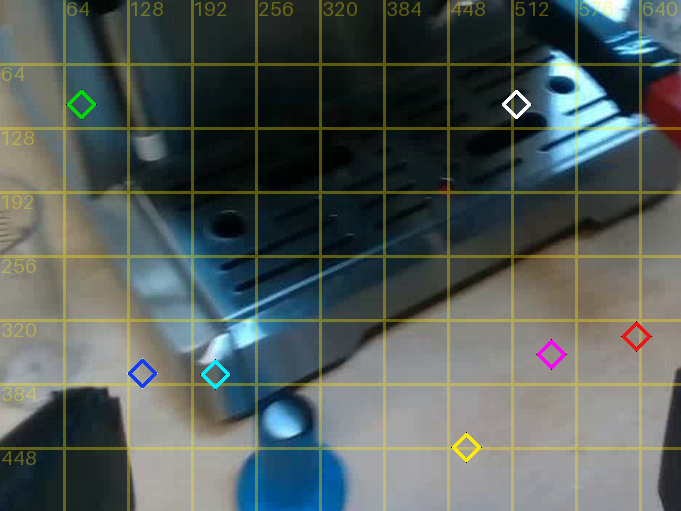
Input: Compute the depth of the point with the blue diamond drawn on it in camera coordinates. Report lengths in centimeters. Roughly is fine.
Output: 46 cm
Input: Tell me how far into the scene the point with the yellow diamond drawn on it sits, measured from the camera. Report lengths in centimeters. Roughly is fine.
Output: 43 cm
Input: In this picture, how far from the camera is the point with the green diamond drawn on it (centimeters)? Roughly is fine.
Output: 43 cm
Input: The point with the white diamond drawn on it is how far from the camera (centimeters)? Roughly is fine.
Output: 52 cm
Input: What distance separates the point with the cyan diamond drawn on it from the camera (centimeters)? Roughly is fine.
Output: 40 cm
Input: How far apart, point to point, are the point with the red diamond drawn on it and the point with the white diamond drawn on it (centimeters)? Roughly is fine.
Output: 15 cm
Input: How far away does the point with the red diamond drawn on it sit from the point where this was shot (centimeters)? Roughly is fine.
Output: 47 cm
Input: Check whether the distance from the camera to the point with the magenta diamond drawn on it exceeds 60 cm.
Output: no
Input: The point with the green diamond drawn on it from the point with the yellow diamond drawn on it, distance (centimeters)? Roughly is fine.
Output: 25 cm
